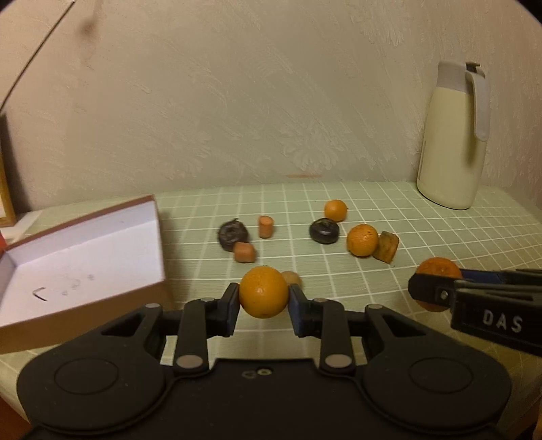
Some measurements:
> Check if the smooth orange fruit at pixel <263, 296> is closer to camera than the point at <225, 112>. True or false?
true
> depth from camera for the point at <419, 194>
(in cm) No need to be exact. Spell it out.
forty-one centimetres
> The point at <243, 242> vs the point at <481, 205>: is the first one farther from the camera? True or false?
false
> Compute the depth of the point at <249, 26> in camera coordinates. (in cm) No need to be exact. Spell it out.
thirty-two centimetres
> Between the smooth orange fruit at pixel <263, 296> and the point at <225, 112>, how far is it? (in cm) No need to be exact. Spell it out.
thirty-seven centimetres
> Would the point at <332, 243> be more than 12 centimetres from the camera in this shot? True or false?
true
